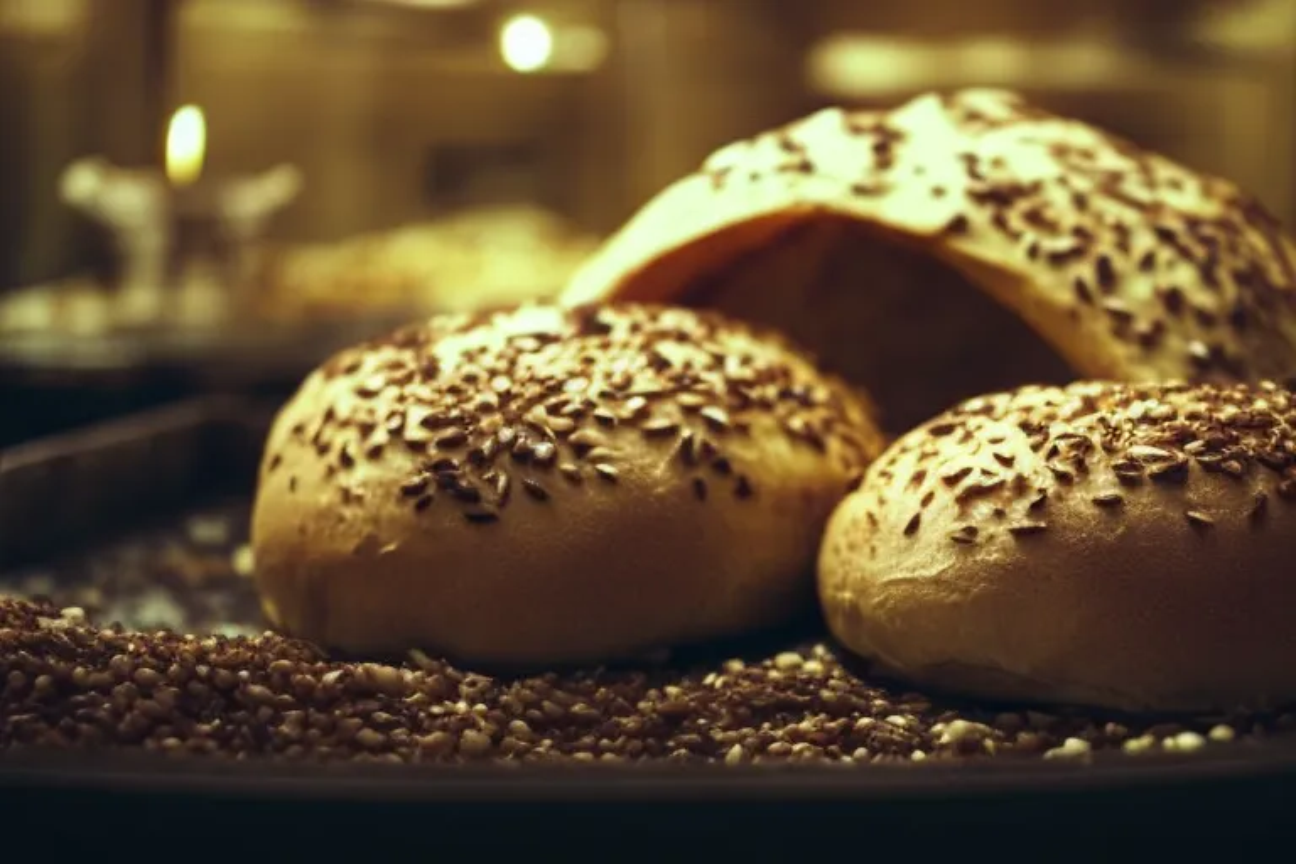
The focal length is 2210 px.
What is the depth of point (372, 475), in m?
0.363
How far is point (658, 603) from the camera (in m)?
0.356
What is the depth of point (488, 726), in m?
0.326
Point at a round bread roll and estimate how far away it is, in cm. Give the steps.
Pixel: (550, 488)
Opposite edges: (257, 518), (880, 448)
Span in pixels = sqrt((880 - 257)**2 + (518 - 448)**2) = 627 px
True span ~ 10.3 cm
Distance from the camera = focal length * true span / span in pixels = 2210 * 10.3 / 627 = 36.3 cm
